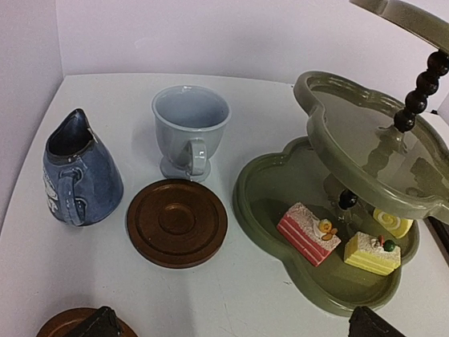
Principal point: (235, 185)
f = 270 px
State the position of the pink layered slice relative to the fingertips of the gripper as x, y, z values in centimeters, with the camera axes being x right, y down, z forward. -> 6.5, -1.1, 19.4
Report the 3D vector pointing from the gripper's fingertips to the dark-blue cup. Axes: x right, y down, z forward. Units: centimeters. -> -14.5, -5.9, 13.5
